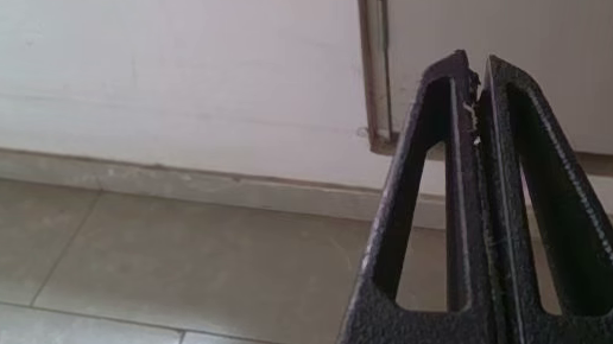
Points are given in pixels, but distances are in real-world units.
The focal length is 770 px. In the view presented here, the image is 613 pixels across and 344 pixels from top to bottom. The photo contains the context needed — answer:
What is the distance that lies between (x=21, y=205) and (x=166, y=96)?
1.493 feet

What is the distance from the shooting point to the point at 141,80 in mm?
1444

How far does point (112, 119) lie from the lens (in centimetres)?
154.3

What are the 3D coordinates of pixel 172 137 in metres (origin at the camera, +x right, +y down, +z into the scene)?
(-0.250, -0.071, 1.536)

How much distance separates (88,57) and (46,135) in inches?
10.54

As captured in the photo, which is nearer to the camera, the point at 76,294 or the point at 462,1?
the point at 462,1

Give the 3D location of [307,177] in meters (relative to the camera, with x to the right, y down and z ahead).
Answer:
(0.007, 0.008, 1.514)

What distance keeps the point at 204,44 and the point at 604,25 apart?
661mm

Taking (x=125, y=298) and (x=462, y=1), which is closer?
(x=462, y=1)

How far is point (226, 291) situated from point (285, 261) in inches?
4.77

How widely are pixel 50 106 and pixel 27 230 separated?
0.868 feet

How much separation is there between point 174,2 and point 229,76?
16.3 centimetres

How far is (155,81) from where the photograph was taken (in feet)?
4.706

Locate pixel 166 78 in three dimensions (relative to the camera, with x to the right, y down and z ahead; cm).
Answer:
(-24.4, -17.0, 142.2)

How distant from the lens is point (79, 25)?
1.388 meters

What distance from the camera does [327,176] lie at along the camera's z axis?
1.498 metres

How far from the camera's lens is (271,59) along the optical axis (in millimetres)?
1322

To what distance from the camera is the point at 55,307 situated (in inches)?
59.10

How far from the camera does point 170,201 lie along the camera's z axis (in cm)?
164.7

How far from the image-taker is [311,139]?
1435 millimetres
